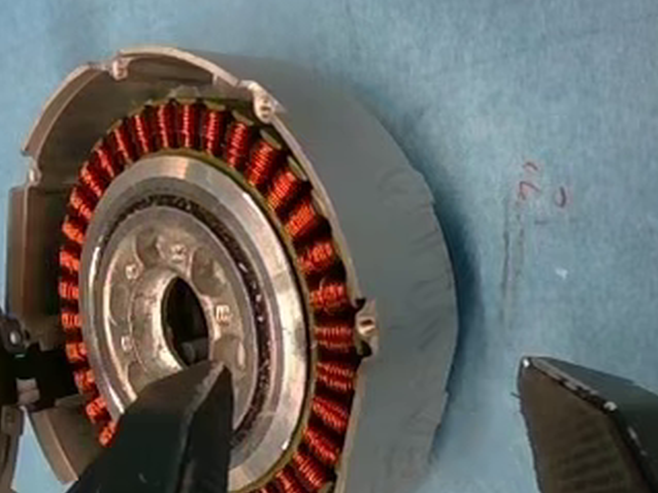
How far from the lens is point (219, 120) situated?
0.13m

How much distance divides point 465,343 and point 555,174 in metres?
0.03

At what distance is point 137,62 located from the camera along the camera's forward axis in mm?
137

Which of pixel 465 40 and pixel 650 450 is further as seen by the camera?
pixel 465 40

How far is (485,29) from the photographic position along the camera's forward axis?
0.13 metres

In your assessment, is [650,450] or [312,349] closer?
[650,450]

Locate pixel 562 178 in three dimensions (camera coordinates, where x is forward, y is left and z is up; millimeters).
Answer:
(123, -35, 10)

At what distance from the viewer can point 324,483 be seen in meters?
0.12

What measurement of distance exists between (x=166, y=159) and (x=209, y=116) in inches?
0.49

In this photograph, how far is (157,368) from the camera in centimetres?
14.7

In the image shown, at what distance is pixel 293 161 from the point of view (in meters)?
0.12

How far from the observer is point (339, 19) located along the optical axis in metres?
0.15

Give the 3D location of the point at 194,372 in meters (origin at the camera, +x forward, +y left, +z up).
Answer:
(0.108, 0.018, -0.017)

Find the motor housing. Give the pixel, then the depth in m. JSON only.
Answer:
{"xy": [372, 254], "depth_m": 0.111}

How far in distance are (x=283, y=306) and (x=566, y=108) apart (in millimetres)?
51

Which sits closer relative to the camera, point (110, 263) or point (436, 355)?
point (436, 355)

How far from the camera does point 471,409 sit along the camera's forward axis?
5.33 inches
